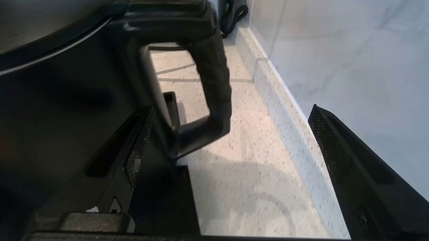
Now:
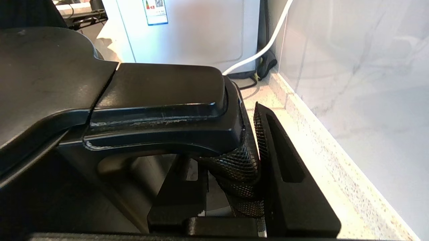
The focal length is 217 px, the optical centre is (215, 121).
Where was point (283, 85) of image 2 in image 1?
[253, 45]
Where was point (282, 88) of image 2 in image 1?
[251, 50]
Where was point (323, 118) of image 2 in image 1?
[306, 103]
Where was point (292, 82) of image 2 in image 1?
[267, 42]
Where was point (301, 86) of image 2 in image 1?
[278, 50]
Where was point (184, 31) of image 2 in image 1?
out of view
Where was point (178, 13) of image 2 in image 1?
out of view
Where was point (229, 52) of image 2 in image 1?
out of view
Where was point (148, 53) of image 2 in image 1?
out of view
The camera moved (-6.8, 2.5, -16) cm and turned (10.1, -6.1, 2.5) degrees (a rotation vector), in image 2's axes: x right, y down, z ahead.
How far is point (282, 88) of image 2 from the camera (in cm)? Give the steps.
In image 1: (251, 50)
Lens distortion: small
Corrected for the turn = (251, 50) rotated by (-10.1, 6.1, -2.5) degrees = (271, 87)
Disparity in x = 271 - 282 = -11 px
Pixels from centre = 271 - 215 = 56 px
Depth = (focal length * move right - pixels from centre * move ahead) / disparity = (217 * (-6.8) - 56 * (-16)) / (-11) = (-1475.6 - (-896)) / (-11) = -579.6 / (-11) = 52.7 cm
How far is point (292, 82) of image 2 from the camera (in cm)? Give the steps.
In image 1: (267, 42)
Lens distortion: small
Corrected for the turn = (267, 42) rotated by (-10.1, 6.1, -2.5) degrees = (286, 79)
Disparity in x = 286 - 292 = -6 px, too small to triangulate
Estimated depth ≈ 49.4 cm
